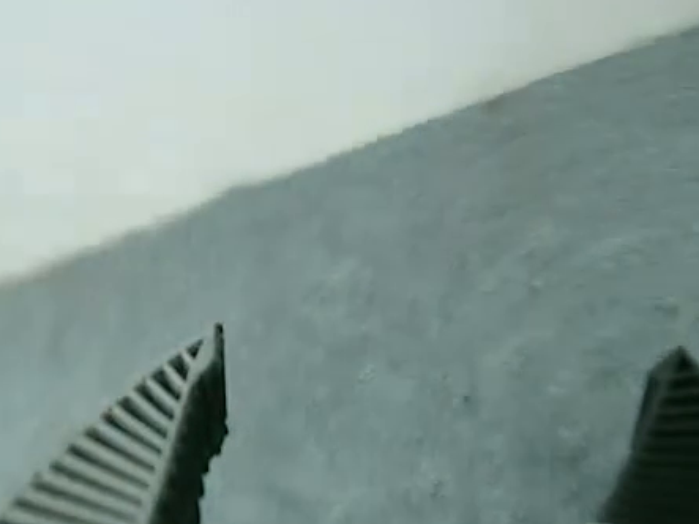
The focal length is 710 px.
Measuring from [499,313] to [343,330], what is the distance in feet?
0.278

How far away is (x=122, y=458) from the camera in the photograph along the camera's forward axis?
0.297 feet

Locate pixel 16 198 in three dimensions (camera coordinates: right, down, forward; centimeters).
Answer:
(-23.9, -4.6, 49.6)

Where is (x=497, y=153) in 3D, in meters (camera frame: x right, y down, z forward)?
(0.094, -0.069, 0.456)

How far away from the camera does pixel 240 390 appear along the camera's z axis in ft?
1.289

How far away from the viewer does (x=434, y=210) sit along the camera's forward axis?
0.439 meters

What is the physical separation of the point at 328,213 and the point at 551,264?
0.489 feet

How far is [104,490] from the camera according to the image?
86 millimetres

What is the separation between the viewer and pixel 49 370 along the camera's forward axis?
45.2 cm

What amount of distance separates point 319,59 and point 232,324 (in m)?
0.182

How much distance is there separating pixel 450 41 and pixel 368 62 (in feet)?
0.181

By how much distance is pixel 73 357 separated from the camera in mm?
453

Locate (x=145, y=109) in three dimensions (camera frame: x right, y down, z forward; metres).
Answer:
(-0.137, -0.102, 0.466)

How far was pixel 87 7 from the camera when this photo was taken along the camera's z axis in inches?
16.34

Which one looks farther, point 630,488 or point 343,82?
point 343,82

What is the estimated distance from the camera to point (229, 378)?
40.1cm

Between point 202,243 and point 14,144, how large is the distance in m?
0.144

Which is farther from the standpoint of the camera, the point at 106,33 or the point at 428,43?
the point at 428,43

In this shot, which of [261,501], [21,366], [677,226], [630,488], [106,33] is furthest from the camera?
[21,366]

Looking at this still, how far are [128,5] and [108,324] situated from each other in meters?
0.204

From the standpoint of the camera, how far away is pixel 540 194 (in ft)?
1.383

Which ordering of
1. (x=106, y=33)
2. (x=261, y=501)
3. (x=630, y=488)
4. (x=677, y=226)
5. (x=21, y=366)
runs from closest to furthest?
(x=630, y=488), (x=261, y=501), (x=677, y=226), (x=106, y=33), (x=21, y=366)

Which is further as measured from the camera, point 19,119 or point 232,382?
point 19,119
